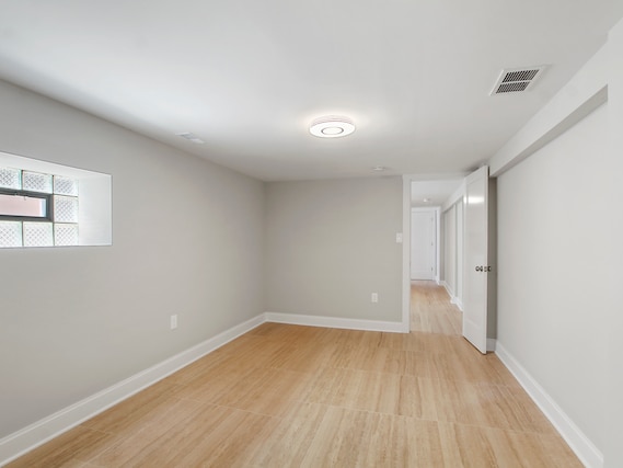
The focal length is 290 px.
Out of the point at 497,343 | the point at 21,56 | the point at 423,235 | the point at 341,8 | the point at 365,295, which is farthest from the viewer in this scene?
the point at 423,235

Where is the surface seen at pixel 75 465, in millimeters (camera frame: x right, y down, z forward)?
(-1364, 1334, 1704)

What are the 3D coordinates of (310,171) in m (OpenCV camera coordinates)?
(-0.01, -0.85, 3.96)

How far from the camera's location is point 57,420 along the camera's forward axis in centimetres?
195

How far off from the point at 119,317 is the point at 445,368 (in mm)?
3017

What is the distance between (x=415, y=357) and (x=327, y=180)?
2.67m

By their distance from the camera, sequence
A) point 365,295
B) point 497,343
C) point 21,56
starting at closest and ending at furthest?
1. point 21,56
2. point 497,343
3. point 365,295

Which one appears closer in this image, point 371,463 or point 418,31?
point 418,31

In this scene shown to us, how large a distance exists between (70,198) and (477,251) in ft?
13.0

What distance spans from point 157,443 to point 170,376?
3.17 feet

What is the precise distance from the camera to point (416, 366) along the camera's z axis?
2975mm

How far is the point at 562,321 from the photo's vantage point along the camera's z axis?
1.99 m

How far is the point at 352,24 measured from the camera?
4.04ft

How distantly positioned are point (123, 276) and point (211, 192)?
1.40 meters

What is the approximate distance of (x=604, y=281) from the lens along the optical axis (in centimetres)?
153

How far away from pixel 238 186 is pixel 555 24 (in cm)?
346

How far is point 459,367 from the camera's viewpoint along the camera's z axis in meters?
2.93

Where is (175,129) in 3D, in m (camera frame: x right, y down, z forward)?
(-1.13, -0.87, 2.45)

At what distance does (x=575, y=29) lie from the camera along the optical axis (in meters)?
1.24

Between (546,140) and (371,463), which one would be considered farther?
(546,140)

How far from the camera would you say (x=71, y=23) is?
124cm

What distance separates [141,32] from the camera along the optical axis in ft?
4.21

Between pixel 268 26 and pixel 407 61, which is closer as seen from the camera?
pixel 268 26
